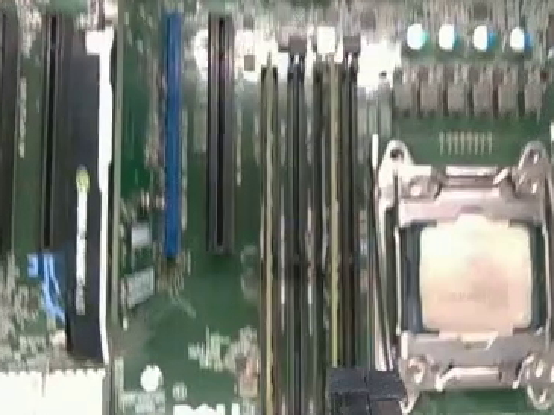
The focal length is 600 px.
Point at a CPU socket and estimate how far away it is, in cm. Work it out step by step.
Pixel: (472, 309)
Opposite edges: (470, 167), (475, 388)
Apparent size = sqrt((475 - 470)^2 + (388 - 167)^2) = 221 px
Physical size ≈ 8.4 cm
Distance from the camera = focal length * physical size / apparent size = 600 * 8.4 / 221 = 22.8 cm
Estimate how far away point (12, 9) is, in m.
0.229
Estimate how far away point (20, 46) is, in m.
0.228
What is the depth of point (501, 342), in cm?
22.7
